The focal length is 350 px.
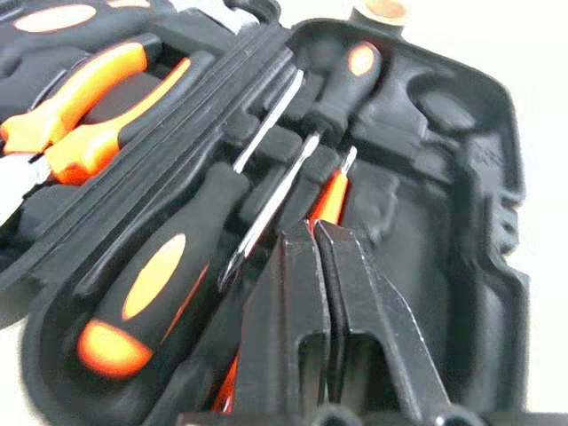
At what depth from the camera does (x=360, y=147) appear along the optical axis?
17.4 centimetres

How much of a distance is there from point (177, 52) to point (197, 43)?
12 millimetres

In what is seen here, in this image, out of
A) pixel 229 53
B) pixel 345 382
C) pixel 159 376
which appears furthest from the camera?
pixel 229 53

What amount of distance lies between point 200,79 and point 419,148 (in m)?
0.11

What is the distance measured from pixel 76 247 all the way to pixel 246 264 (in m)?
0.06

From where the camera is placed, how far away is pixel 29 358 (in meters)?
0.09

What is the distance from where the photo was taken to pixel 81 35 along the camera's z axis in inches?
6.63

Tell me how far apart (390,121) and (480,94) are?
0.07 meters

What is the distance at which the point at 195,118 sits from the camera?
0.495ft

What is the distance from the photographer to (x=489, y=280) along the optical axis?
0.423 ft

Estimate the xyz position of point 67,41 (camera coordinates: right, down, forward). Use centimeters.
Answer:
(-10.3, -8.3, 16.6)

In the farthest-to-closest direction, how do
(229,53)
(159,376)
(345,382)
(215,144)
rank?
1. (229,53)
2. (215,144)
3. (159,376)
4. (345,382)

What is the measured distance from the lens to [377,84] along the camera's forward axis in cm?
19.8

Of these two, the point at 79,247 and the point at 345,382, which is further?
the point at 79,247

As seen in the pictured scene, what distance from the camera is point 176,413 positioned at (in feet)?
0.30

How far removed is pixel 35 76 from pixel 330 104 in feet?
0.44

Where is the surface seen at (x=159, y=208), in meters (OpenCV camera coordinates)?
(-0.043, -0.002, 0.123)

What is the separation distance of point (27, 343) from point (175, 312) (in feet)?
0.12

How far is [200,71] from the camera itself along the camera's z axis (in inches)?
6.82

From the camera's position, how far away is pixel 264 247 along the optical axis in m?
0.13

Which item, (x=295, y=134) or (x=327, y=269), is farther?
(x=295, y=134)

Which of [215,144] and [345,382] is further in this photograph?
[215,144]

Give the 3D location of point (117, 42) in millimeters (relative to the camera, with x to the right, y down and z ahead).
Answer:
(-83, -87, 175)
